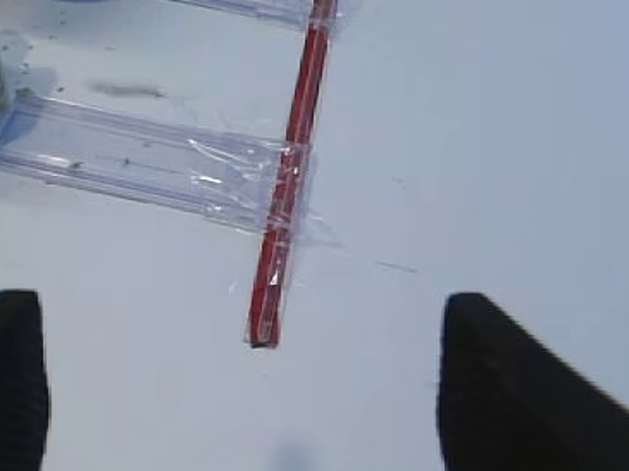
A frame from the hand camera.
- How far must the fingertips go to be at the red rod at (264, 321)?
- 187 mm
